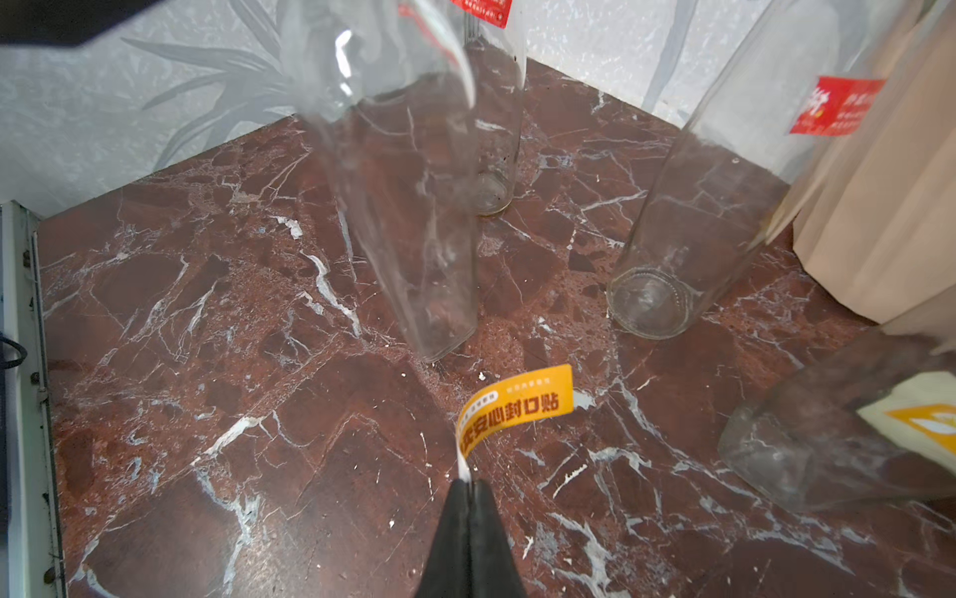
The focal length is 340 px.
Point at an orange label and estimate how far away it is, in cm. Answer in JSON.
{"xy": [518, 408], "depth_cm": 12.1}
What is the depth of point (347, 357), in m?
0.289
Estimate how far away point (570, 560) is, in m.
0.210
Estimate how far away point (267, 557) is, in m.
0.216
